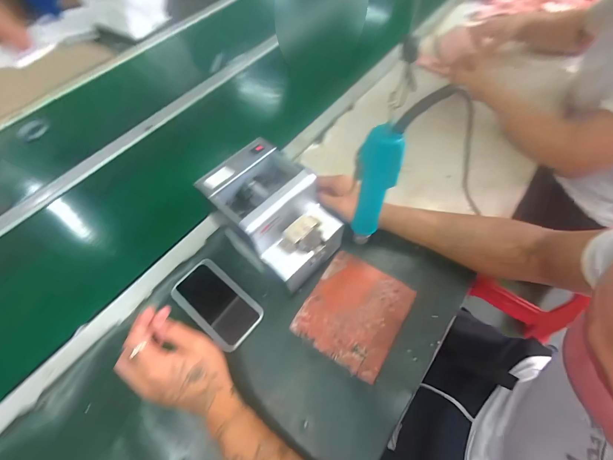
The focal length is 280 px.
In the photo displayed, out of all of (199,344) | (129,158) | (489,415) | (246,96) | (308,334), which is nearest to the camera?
(199,344)

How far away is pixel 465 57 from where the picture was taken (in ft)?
2.24

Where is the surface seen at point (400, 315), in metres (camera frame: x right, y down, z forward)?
(0.131, 0.118, 0.396)

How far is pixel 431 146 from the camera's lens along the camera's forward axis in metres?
0.52

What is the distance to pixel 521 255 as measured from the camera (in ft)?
1.32

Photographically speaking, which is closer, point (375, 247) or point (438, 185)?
point (375, 247)

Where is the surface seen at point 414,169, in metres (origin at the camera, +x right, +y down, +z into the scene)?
(0.217, -0.121, 0.570)

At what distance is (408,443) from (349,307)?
0.32 m

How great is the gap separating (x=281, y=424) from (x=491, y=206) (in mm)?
556

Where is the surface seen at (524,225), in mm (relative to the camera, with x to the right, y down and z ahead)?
(320, -6, 417)

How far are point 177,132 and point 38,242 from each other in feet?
2.27

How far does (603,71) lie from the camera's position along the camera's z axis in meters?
0.48

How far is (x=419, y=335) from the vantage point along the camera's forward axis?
42.4 centimetres

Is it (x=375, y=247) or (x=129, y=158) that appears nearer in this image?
(x=375, y=247)

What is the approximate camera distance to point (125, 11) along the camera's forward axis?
0.87m

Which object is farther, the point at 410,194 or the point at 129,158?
the point at 129,158

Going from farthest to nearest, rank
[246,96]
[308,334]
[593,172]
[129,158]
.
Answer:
[246,96] > [129,158] > [593,172] > [308,334]

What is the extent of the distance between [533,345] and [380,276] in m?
0.34

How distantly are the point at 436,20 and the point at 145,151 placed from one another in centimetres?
110.5

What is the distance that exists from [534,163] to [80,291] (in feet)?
2.97

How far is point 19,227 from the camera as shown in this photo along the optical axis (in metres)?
0.50

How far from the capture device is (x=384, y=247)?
19.82 inches

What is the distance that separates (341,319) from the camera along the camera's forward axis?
0.40m
